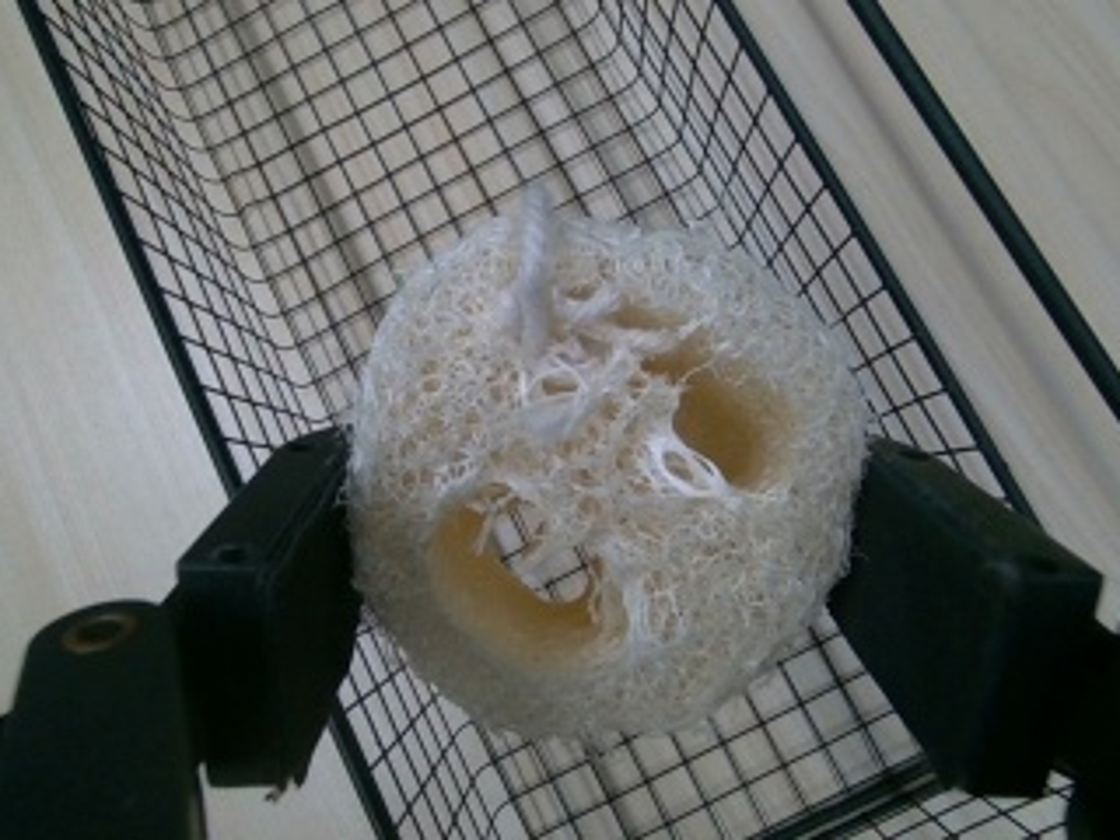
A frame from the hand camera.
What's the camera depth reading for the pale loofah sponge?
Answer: ~7.4 centimetres
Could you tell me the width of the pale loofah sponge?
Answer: ~5.5 centimetres
